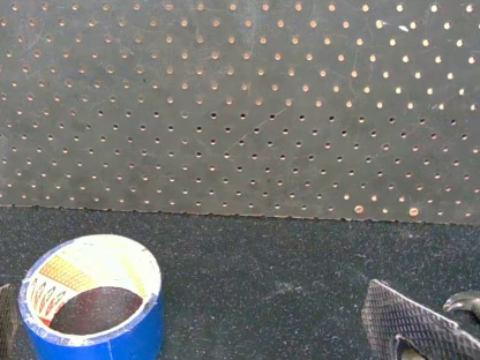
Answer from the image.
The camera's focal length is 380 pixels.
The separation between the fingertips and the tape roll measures 204 millimetres.
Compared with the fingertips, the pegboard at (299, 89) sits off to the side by 86 millimetres to the right.
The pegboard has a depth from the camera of 315 millimetres.
